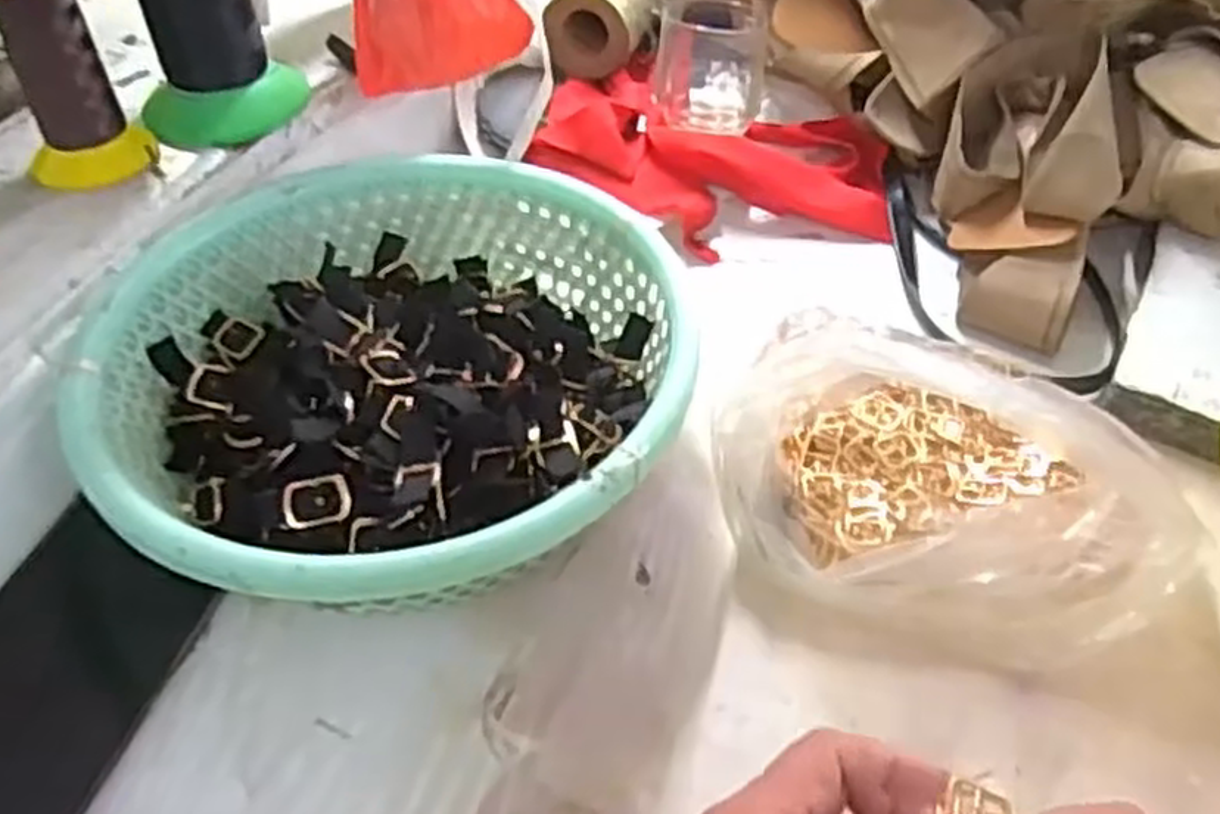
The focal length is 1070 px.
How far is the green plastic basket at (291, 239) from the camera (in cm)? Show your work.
Edges: (56, 388), (694, 388)
Actual span ≈ 31.7 cm
Apparent span = 694 - 56 = 638 px
Distance = focal length × actual span / apparent span = 1070 × 31.7 / 638 = 53.2 cm
